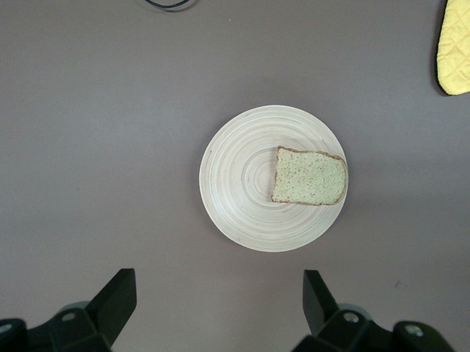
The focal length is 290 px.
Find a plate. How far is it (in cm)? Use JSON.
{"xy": [237, 170], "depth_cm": 61.0}
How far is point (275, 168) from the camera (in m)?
0.614
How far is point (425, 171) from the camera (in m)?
0.610
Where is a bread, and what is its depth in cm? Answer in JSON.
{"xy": [311, 177], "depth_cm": 58.2}
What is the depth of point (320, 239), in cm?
64.2
